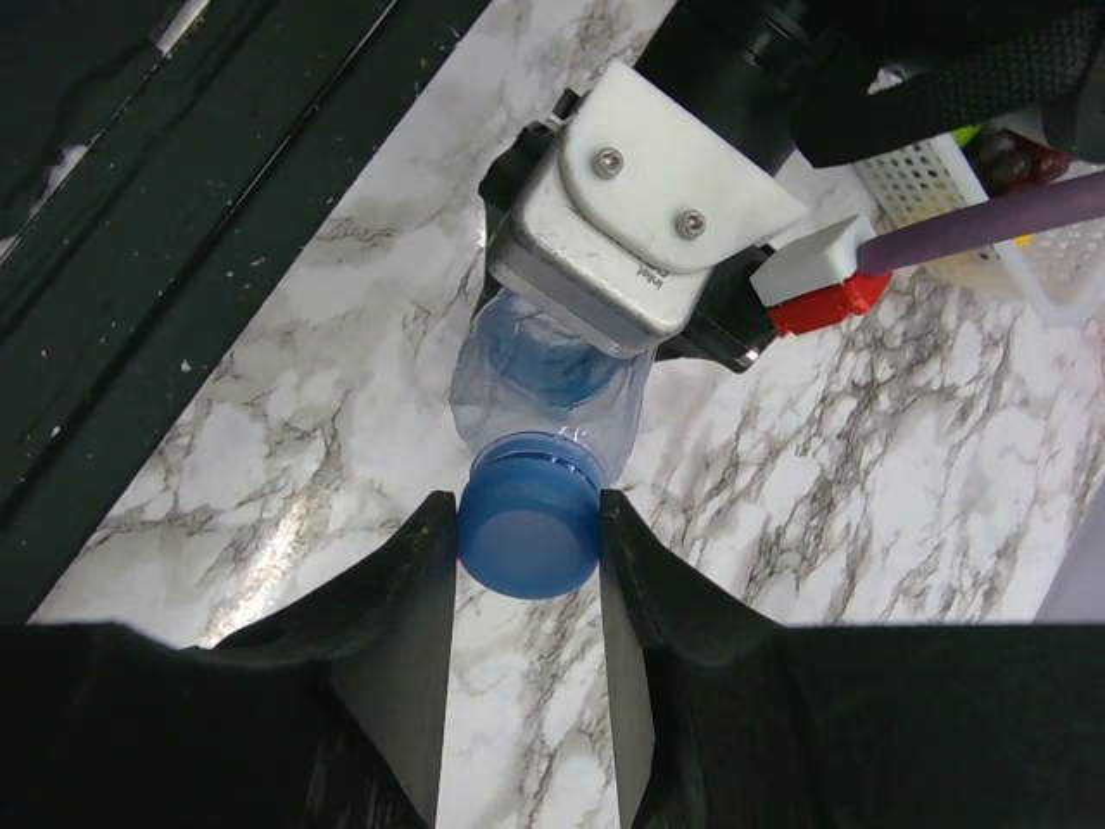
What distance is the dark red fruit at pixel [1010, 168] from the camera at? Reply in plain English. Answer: The distance from the camera to the dark red fruit at pixel [1010, 168] is 42.3 cm.
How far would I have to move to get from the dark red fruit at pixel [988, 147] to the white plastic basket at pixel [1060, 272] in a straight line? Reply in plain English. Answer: Taking depth into account, the dark red fruit at pixel [988, 147] and the white plastic basket at pixel [1060, 272] are 11.1 cm apart.
